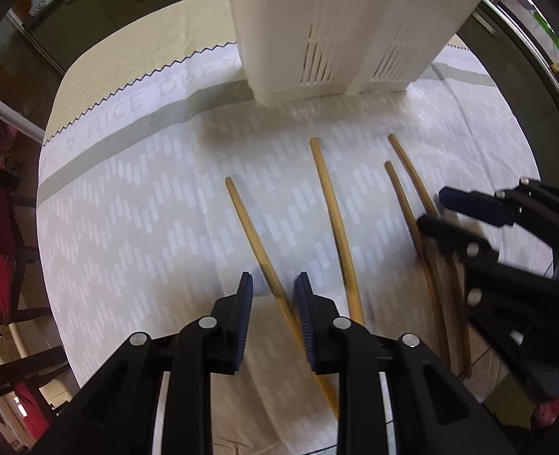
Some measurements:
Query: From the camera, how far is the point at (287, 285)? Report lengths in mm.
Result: Around 128 mm.
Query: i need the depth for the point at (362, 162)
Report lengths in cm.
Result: Close to 13.7 cm.
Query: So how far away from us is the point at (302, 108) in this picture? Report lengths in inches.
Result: Approximately 5.5 in.
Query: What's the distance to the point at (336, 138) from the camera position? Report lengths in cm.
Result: 13.9 cm or so.
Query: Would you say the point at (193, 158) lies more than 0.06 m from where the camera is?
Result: Yes.
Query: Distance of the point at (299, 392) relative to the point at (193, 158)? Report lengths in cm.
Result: 16.6 cm or so.
